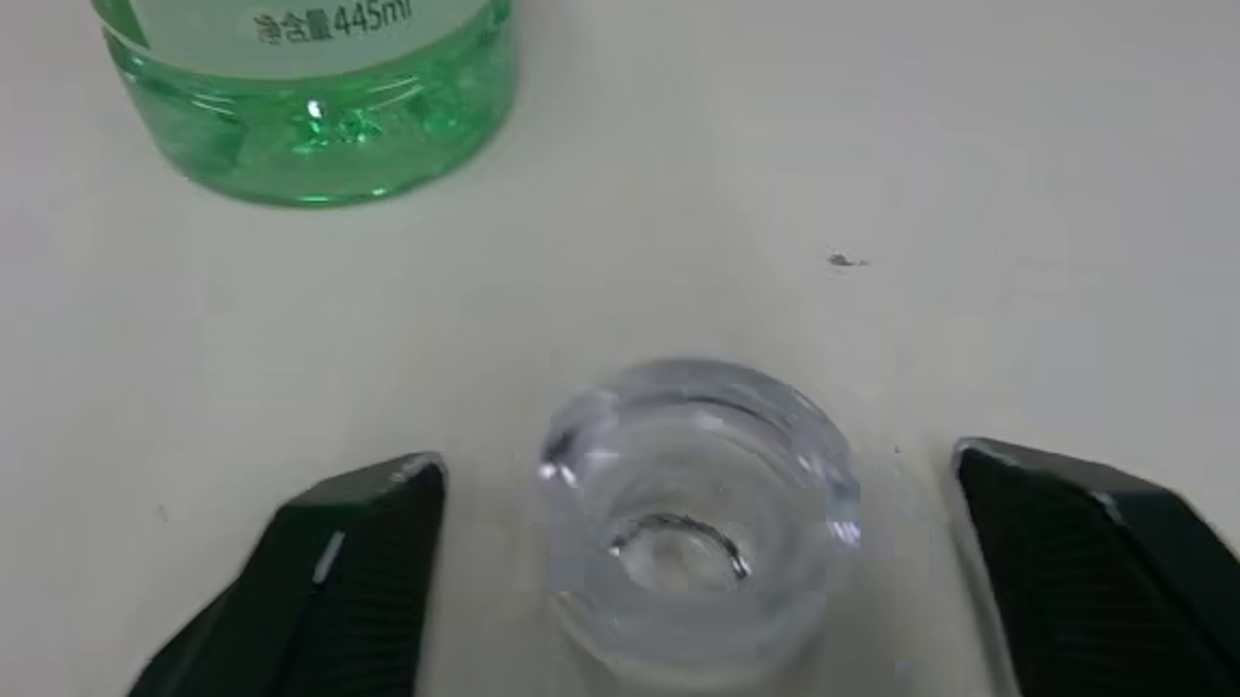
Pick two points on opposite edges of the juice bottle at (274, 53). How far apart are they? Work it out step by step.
True size ≈ 6.1 cm
Edge pixels: (111, 53), (516, 53)
Apparent size = 516 − 111 = 405 px
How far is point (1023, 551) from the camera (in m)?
0.084
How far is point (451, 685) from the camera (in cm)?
9.3
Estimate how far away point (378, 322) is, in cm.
12.4
